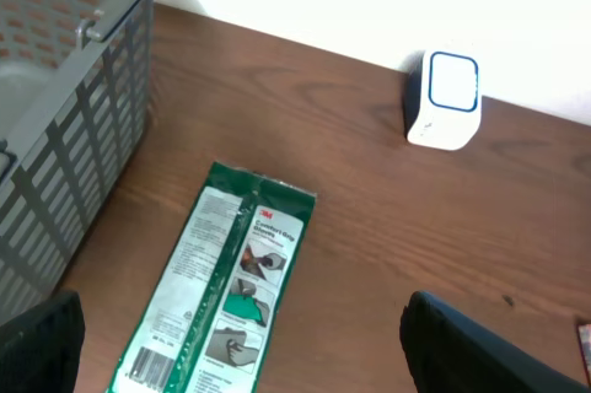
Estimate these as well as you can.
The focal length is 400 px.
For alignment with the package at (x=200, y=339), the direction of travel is left.
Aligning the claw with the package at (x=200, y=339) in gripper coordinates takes 4.0 cm to the left and 26.2 cm down.
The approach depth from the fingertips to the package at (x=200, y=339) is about 22.1 cm.
